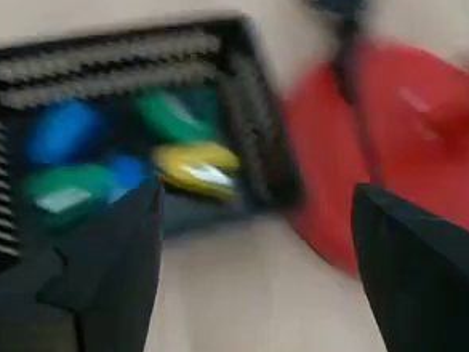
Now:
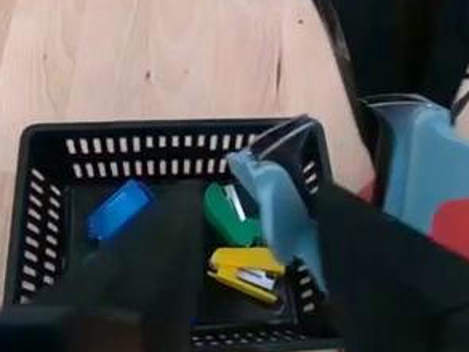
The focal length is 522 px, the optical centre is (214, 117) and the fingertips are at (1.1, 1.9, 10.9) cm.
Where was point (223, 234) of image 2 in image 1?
[168, 139]
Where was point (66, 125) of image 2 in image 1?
out of view
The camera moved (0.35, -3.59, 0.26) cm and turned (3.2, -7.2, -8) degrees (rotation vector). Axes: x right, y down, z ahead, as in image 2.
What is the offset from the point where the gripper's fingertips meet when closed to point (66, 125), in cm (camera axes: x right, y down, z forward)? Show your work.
Same point in image 1: out of view, so can't triangulate
Depth: about 26.5 cm
Right of the camera = (x - centre x) * depth / focal length = (66 - 214) * 26.5 / 522 = -7.5 cm
Down from the camera = (y - centre y) * depth / focal length = (125 - 117) * 26.5 / 522 = 0.4 cm
From the fingertips = (right, down, depth) - fingertips = (-7.5, 0.4, 26.5) - (1.1, 1.9, 10.9) = (-8.6, -1.5, 15.6) cm
If I closed now, would that point be between the fingertips? no
